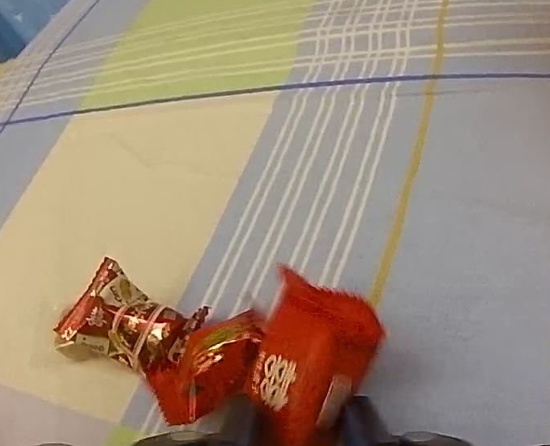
Q: the depth at point column 395, row 295?
A: 195 mm
Q: Between point column 149, row 212 and point column 74, row 324, what's closest to the camera?
A: Point column 74, row 324
Q: Depth to point column 200, row 251, please.
A: 244 mm
